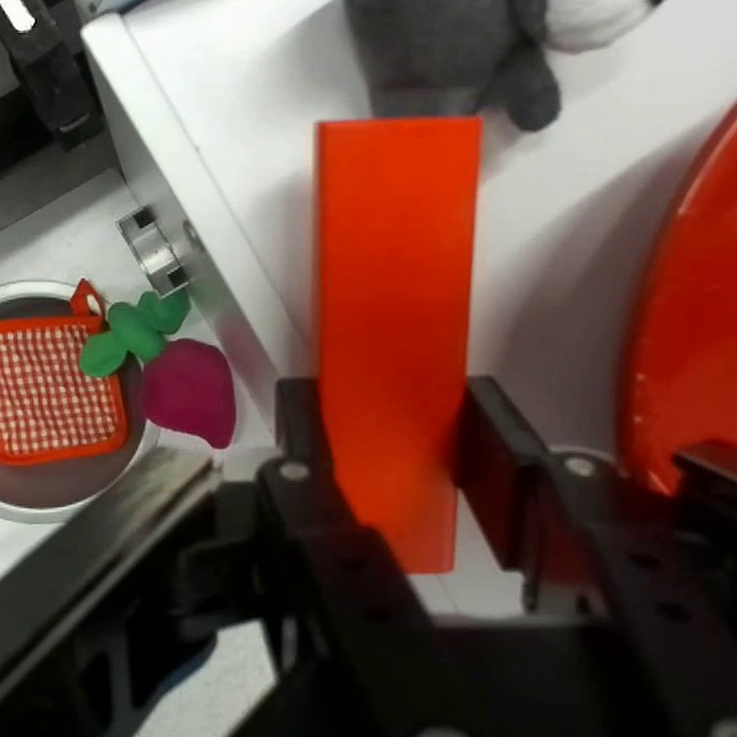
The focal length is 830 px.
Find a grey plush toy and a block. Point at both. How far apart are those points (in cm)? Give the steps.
Grey plush toy: pixel (441, 10), depth ≈ 14.6 cm
Block: pixel (396, 270), depth ≈ 15.3 cm
Gap in the image plane ≈ 4.6 cm
Depth gap = 15.3 - 14.6 = 0.7 cm
Straight-line distance = √(gap in the image plane² + depth gap²) = √(4.6² + 0.7²) = 4.7 cm
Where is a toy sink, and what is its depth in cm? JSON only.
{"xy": [41, 496], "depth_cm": 57.8}
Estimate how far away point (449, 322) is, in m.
0.156
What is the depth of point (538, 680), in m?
0.089
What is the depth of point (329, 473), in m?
0.128
